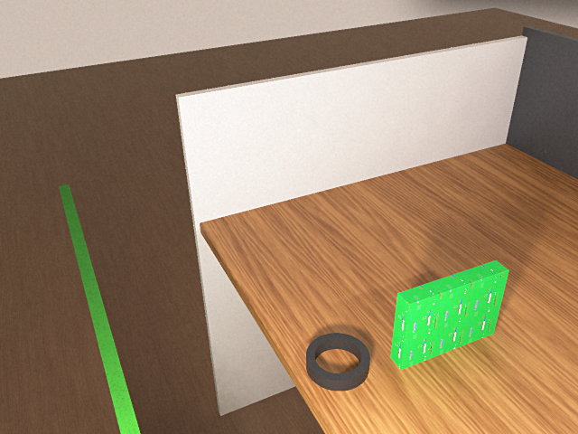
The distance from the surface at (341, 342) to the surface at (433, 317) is 162 mm.
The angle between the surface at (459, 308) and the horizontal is 90°.
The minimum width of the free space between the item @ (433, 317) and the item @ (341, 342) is 39 mm.
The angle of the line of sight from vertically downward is 58°.
